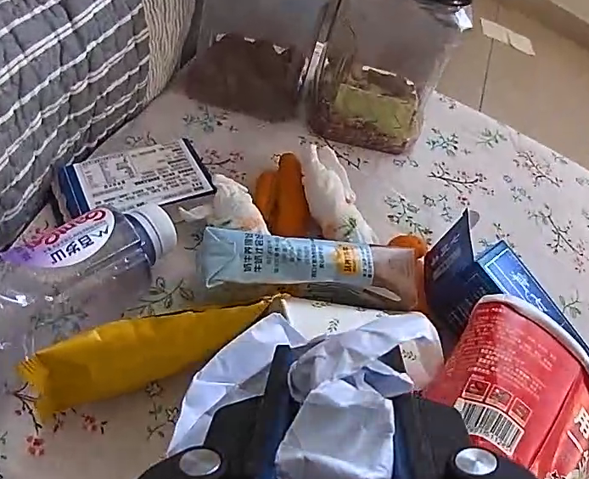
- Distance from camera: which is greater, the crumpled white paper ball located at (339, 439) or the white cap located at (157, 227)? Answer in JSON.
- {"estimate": "white cap"}
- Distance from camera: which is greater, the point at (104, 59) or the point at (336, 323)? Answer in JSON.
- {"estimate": "point at (104, 59)"}
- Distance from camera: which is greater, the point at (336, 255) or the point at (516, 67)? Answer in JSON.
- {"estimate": "point at (516, 67)"}
